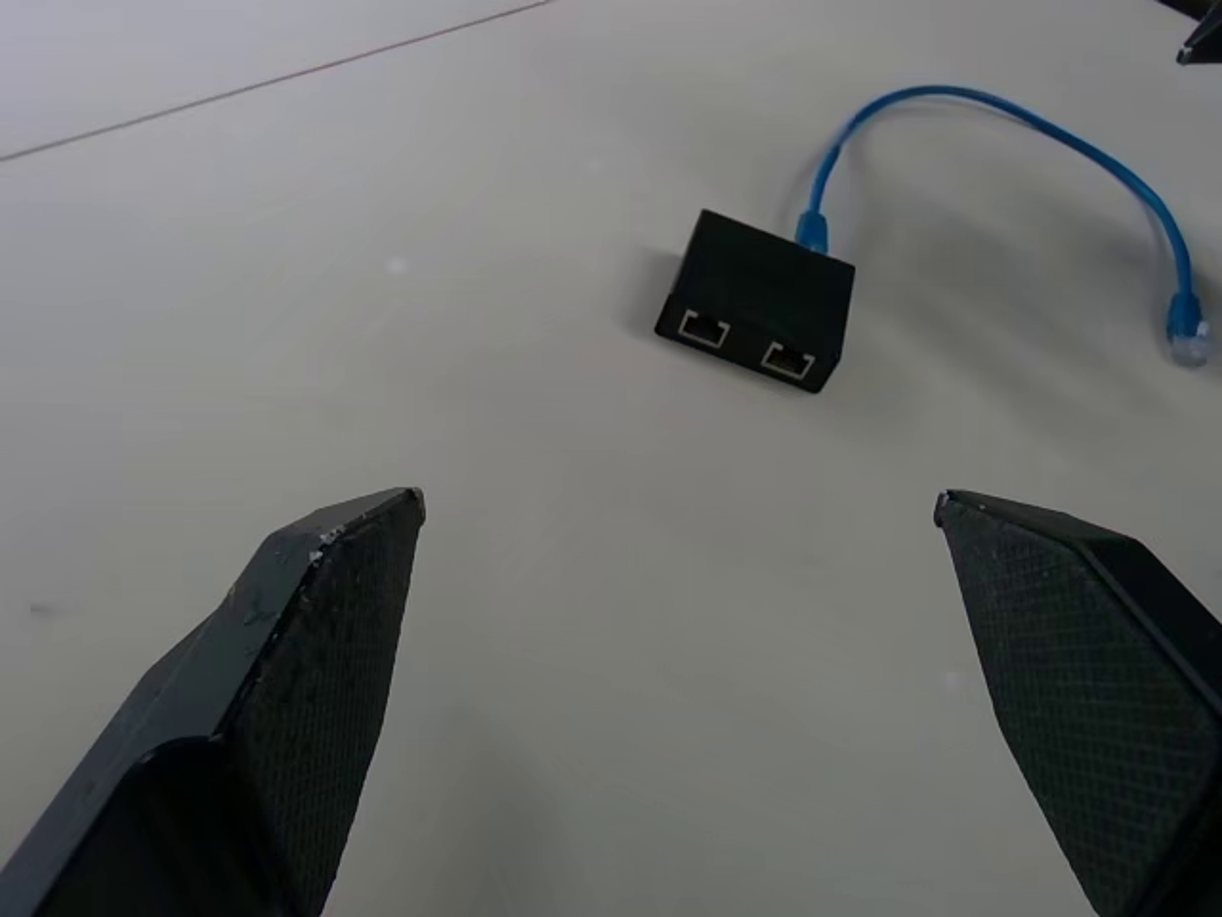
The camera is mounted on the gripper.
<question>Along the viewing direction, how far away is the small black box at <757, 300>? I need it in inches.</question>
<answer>9 in</answer>
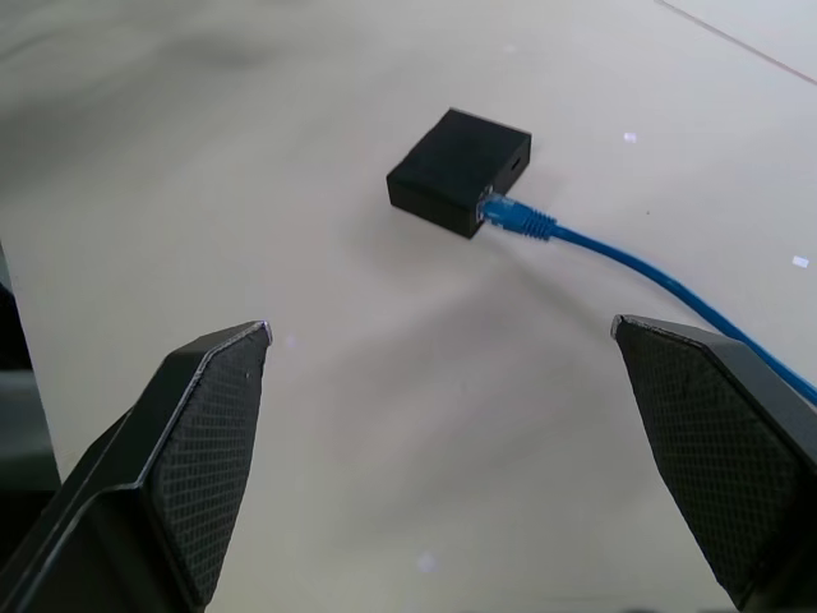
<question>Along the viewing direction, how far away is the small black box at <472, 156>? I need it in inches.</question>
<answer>9 in</answer>
